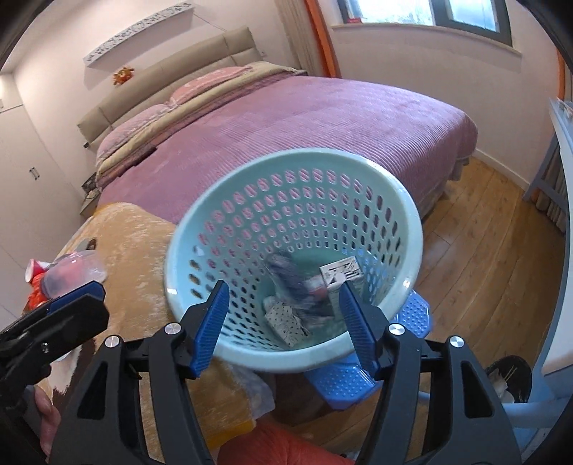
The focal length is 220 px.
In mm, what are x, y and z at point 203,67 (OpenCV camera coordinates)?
(-782, -1564, 1546)

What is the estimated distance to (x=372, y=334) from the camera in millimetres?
79

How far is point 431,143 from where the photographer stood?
56.0 cm

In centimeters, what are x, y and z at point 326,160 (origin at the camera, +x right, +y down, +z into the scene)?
(5.3, -9.6, 27.9)

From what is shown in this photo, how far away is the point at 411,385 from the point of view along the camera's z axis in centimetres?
4.9

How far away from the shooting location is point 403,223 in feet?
0.63

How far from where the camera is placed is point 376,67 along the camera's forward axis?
136.1 cm

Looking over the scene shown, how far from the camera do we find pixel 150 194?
75.9 centimetres

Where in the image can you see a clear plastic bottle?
[75, 272]

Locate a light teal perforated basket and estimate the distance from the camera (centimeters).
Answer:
(412,229), 17.3 centimeters

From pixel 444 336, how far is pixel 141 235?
3.160 feet

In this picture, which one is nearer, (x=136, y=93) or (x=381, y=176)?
(x=381, y=176)

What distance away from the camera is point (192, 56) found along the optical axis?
1.42 meters

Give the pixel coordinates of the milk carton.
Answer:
(340, 275)

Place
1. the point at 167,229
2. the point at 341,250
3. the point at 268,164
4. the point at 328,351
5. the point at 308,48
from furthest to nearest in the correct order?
the point at 308,48
the point at 341,250
the point at 268,164
the point at 167,229
the point at 328,351

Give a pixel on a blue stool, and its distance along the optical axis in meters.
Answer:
(412, 311), 0.345 meters

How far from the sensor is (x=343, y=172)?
0.28 meters

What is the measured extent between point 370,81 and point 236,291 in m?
2.05

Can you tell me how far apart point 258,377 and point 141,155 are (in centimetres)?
150.8

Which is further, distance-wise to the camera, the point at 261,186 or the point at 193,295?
the point at 261,186

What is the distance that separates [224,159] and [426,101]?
899 millimetres

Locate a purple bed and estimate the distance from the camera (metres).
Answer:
[304,118], 0.776 metres
